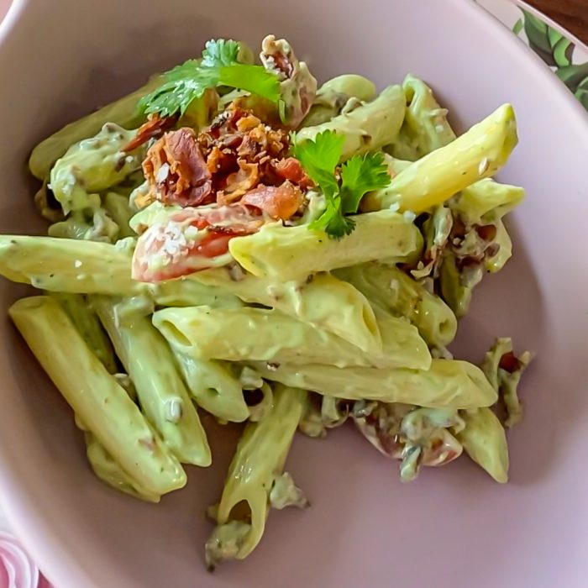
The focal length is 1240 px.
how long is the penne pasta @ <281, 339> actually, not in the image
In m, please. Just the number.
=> 0.05
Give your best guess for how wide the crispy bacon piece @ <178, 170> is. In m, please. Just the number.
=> 0.01
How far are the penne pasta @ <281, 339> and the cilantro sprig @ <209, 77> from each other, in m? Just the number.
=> 0.05
